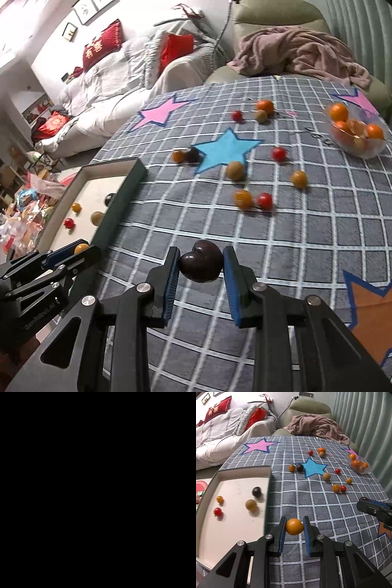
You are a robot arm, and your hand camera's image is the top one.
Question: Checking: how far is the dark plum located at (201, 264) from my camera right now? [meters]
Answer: From the lens, the dark plum located at (201, 264) is about 0.11 m away.

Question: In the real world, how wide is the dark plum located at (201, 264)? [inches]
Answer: The real width of the dark plum located at (201, 264) is roughly 1 in.

